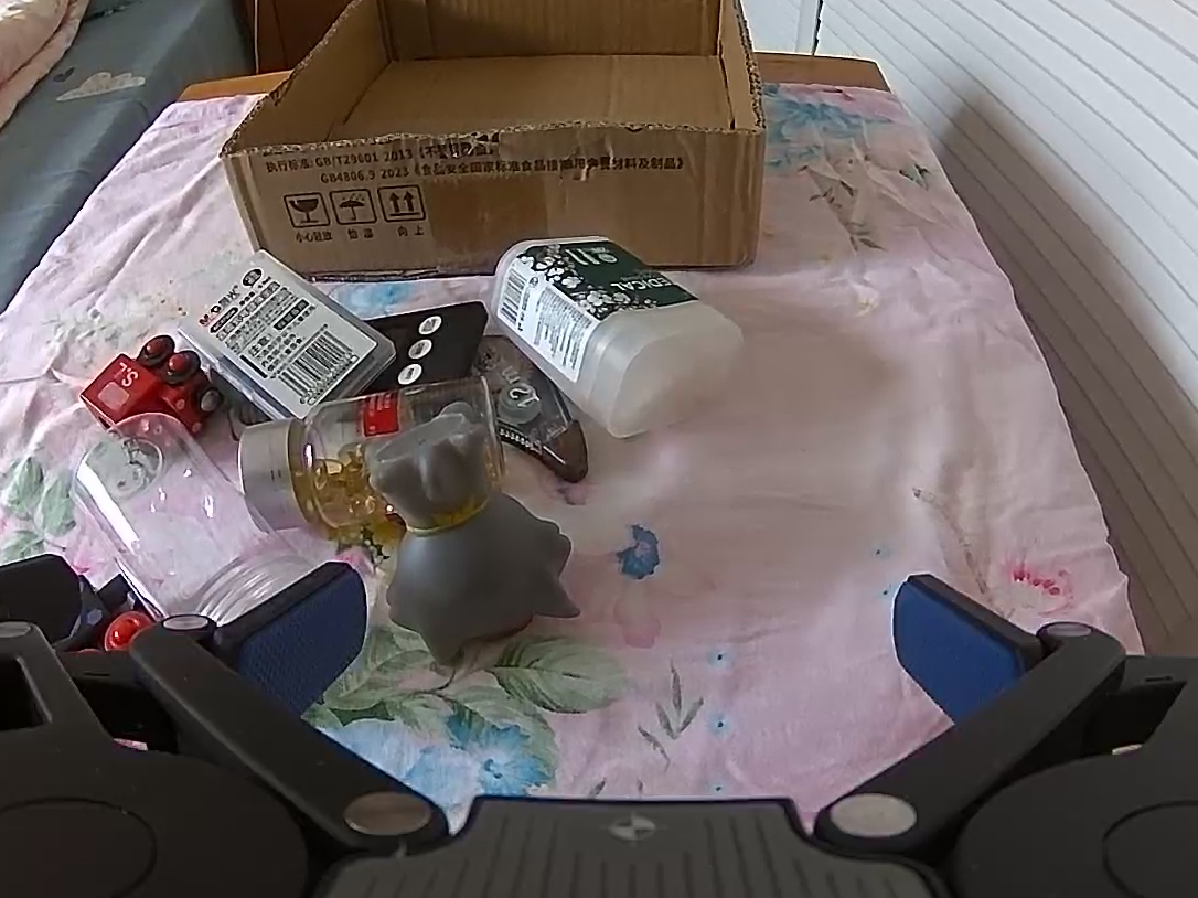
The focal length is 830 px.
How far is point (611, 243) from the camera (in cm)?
34.9
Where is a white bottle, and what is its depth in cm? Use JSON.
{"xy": [606, 329], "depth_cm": 28.8}
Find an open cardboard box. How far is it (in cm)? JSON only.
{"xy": [505, 182], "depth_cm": 35.3}
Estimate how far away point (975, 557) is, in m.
0.274
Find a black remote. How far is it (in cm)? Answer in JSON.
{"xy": [436, 341], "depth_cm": 32.8}
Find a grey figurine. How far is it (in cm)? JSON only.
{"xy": [461, 544], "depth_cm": 23.7}
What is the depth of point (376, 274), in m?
0.389
